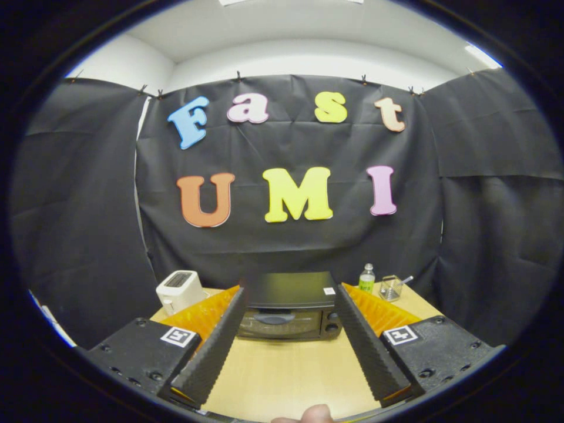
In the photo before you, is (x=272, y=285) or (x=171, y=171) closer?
(x=272, y=285)

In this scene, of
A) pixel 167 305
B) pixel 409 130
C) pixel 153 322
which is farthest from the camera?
pixel 409 130

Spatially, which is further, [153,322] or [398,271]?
[398,271]

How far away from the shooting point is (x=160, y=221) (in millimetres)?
891

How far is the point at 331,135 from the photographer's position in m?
0.935

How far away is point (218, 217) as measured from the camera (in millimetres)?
914

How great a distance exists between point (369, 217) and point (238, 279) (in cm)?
75.2

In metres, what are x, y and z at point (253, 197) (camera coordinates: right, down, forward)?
(-0.139, -0.077, 0.926)

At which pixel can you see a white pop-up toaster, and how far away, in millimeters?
(180,289), 533 millimeters

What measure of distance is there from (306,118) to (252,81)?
46.9 cm

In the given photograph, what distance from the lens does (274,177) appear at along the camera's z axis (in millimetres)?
936

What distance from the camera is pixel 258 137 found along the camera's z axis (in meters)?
0.933

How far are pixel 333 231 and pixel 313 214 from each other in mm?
137

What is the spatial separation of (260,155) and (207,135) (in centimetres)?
34.2

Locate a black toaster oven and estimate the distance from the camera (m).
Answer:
(289, 305), 0.422 m

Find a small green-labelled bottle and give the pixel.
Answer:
[367,277]

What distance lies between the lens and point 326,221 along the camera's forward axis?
92.1cm

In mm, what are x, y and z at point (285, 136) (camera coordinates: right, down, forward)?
(13, -452, 935)

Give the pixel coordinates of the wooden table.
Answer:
[292, 376]

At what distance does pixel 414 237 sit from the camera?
902mm

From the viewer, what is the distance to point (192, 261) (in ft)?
2.926
